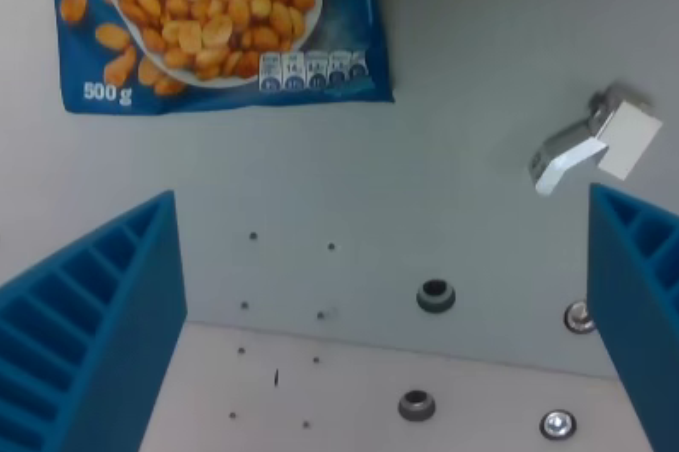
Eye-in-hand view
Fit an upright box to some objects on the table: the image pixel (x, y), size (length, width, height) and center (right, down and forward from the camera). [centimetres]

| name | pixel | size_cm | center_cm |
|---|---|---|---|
| silver metal latch | [620, 127] | [5.7, 3.1, 2.1] | [11.0, -3.5, 44.1] |

